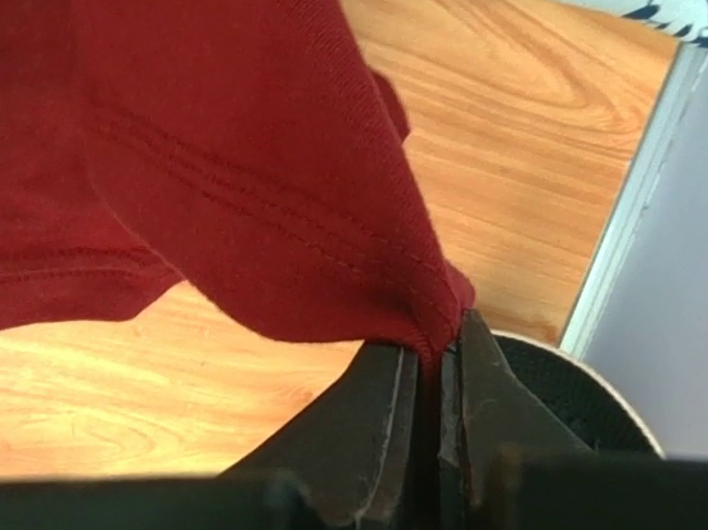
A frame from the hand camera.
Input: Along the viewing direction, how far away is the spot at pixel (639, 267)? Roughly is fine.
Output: 47 centimetres.
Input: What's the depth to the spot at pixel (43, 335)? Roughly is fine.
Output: 31 centimetres.
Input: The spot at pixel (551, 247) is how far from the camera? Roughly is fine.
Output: 39 centimetres.
